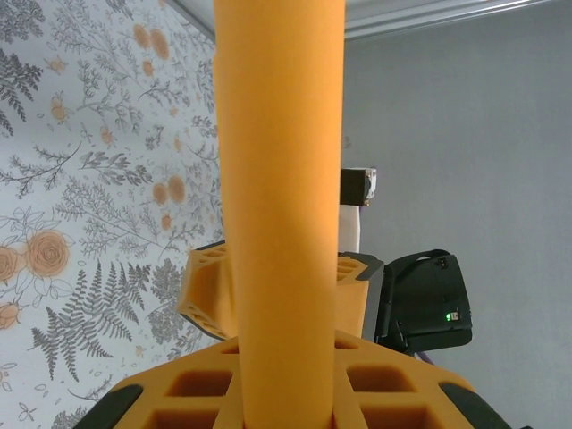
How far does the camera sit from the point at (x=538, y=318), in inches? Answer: Somewhere near 26.9 in.
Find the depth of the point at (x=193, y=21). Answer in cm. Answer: I'd estimate 58.7 cm.
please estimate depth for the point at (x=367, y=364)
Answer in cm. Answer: Estimated at 7.1 cm.
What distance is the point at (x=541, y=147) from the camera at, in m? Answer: It's 0.673 m away.
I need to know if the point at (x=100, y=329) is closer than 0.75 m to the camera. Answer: Yes
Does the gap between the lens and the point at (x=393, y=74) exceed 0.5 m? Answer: Yes
